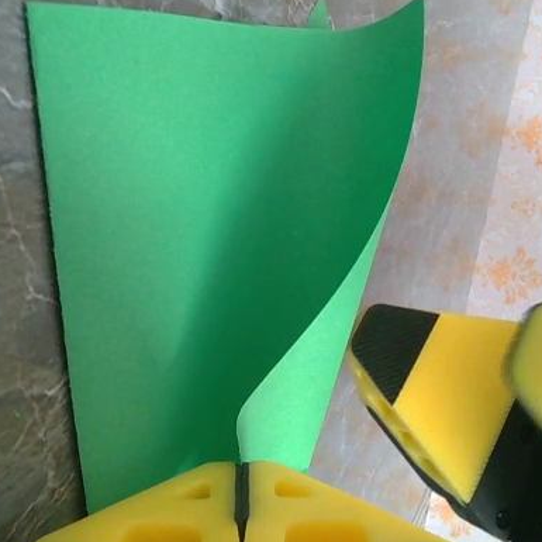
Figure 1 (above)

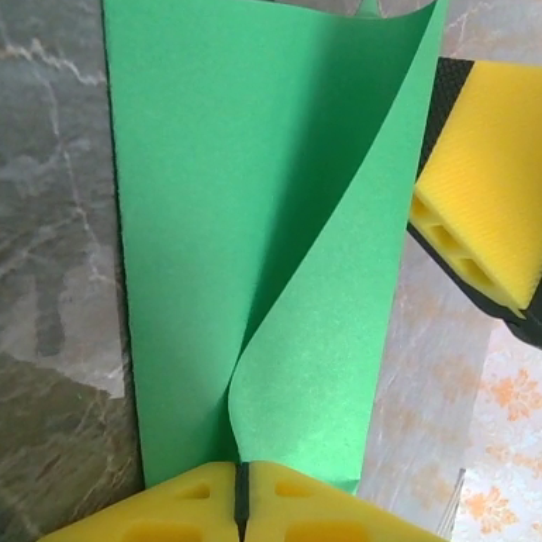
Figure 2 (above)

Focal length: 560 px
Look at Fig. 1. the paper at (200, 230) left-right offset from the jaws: left 0.007 m
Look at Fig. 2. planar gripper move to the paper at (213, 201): left 0.004 m and up 0.050 m
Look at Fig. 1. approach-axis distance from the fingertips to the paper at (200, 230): 0.012 m
